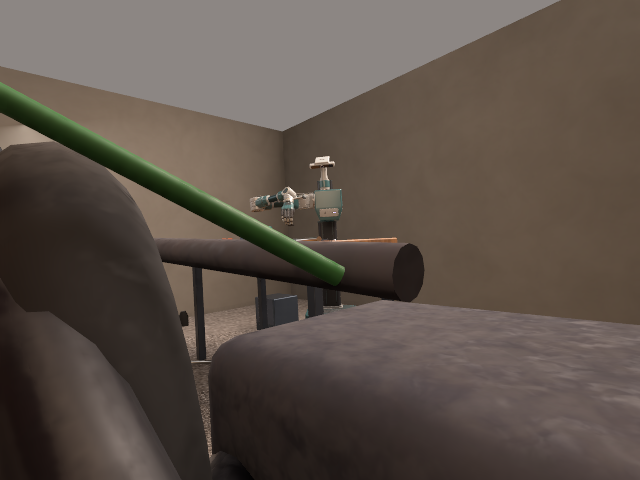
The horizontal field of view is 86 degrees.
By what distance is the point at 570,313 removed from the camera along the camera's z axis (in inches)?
97.39

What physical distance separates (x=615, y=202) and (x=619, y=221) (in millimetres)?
129

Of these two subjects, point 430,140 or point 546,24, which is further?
point 430,140

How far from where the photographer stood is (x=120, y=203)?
32.6 cm

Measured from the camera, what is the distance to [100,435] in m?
0.174

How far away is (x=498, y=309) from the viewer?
9.299ft

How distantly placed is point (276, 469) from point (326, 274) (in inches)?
14.99

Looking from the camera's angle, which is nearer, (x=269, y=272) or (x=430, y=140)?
(x=269, y=272)

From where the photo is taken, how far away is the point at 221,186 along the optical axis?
4.226 m

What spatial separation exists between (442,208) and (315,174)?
1.825m

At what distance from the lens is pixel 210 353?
2.449 metres

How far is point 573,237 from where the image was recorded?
2447 mm

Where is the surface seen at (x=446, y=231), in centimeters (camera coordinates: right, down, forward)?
(116.7, -7.8, 314.6)

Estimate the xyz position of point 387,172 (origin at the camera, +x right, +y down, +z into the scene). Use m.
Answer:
(0.713, -0.713, 3.605)

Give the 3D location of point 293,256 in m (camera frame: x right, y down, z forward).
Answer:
(-0.025, 0.016, 0.322)

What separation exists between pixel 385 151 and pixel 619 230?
2065mm

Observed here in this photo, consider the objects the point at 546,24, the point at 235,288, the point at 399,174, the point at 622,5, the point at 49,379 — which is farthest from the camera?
the point at 235,288

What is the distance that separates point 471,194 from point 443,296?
3.161ft

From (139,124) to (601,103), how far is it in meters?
4.051

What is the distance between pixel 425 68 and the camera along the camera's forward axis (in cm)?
325.0

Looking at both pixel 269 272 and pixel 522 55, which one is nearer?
pixel 269 272

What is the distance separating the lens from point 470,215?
2980 millimetres

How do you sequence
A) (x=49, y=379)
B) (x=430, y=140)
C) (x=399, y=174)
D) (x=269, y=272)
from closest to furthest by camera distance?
(x=49, y=379)
(x=269, y=272)
(x=430, y=140)
(x=399, y=174)
